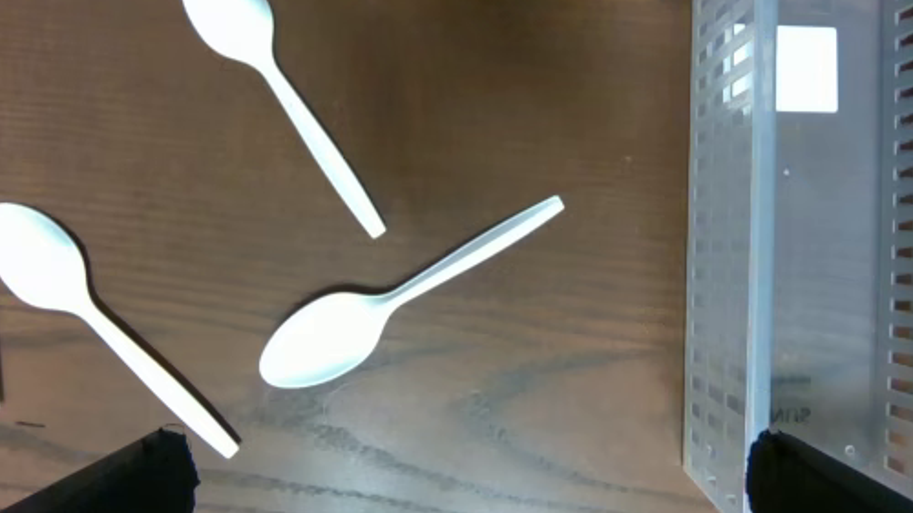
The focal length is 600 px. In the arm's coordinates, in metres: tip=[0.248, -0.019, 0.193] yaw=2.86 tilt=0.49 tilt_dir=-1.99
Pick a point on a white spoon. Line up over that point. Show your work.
White spoon: at (35, 254)
Going straight down, the gripper lands at: (433, 333)
Error right in the image ≈ -0.195 m
Error up in the image ≈ 0.037 m
Image right, in the arm's axes = (cos(yaw), sin(yaw)) = (cos(2.86), sin(2.86)) = (-0.961, 0.278)
Image up, in the arm's axes = (-sin(yaw), cos(yaw)) = (-0.278, -0.961)
Move = error right × image right + error up × image up = -0.195 × (-0.961, 0.278) + 0.037 × (-0.278, -0.961) = (0.177, -0.090) m
Goal = tip + move = (0.248, -0.019) + (0.177, -0.090) = (0.425, -0.109) m
Distance to move = √(0.177² + (-0.090)²) = 0.199 m
Lined up before the move (within 0.02 m)? 0.199 ≥ 0.02, so no
